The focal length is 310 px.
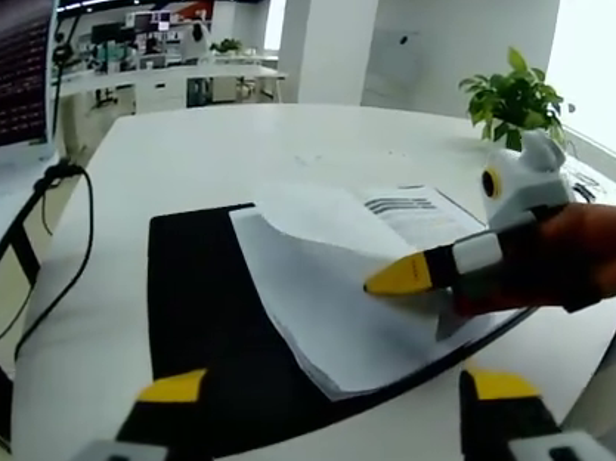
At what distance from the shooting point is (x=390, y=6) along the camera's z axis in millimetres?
2965

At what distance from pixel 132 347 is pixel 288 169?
418 mm

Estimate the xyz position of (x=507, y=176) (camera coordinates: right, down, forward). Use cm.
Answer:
(15.2, -4.2, 20.2)

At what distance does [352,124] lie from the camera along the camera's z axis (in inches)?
36.45

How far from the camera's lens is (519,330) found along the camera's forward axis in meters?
0.270

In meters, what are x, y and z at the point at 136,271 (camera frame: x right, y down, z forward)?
(-0.189, 0.043, 0.303)

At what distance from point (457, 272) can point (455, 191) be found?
434 millimetres

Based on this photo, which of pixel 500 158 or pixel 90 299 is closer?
pixel 500 158

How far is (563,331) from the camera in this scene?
0.263m

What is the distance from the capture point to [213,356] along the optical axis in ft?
0.758

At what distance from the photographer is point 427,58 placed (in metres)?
2.758

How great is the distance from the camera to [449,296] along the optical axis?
0.733ft

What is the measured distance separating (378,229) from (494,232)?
8.68 inches

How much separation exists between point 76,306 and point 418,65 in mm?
3512

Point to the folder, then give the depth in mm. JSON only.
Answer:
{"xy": [192, 308], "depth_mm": 273}

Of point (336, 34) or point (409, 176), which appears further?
point (336, 34)

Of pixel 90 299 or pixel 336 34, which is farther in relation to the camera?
pixel 336 34

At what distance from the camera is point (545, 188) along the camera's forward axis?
0.596 ft
